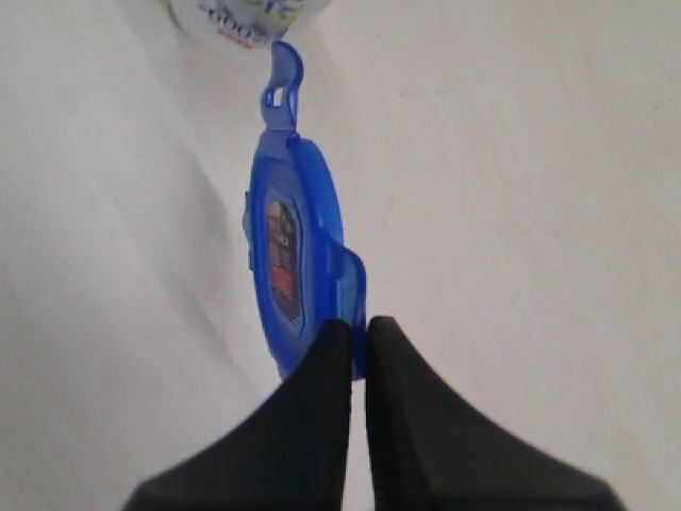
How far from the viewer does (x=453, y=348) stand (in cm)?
32.3

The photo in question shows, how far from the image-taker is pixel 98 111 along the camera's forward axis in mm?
245

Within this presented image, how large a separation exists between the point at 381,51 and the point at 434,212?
10.1 cm

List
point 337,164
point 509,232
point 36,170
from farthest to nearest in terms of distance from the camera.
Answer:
point 509,232 → point 337,164 → point 36,170

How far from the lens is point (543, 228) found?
35.8 cm

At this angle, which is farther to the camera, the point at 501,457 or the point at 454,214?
the point at 454,214

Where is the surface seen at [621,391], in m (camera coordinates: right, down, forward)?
(0.201, 0.111, 0.377)

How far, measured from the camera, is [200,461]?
6.2cm

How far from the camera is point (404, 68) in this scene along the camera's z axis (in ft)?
1.040

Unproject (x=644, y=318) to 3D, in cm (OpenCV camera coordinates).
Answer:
(22.5, 6.2, 39.1)

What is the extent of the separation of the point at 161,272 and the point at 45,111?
0.087 meters

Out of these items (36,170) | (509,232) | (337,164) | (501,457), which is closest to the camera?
(501,457)

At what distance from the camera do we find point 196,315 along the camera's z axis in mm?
258

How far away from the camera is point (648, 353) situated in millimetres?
390

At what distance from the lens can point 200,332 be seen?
258 mm

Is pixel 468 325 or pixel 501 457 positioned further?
pixel 468 325

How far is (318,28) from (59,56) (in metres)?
0.132

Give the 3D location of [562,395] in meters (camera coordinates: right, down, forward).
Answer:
(0.149, 0.107, 0.355)

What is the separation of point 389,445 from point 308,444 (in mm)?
14

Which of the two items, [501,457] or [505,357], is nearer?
[501,457]

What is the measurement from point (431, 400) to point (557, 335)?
311 mm

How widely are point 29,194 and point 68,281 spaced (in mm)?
42

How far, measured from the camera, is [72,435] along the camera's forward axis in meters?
0.232
